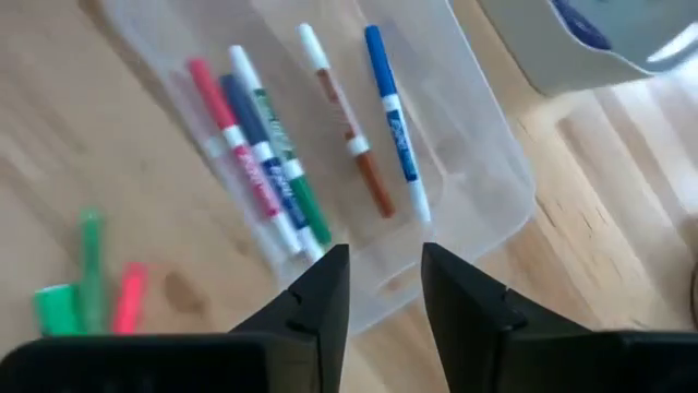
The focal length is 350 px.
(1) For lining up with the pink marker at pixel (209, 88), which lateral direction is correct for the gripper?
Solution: Left.
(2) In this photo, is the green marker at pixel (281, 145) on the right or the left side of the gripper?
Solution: Left.
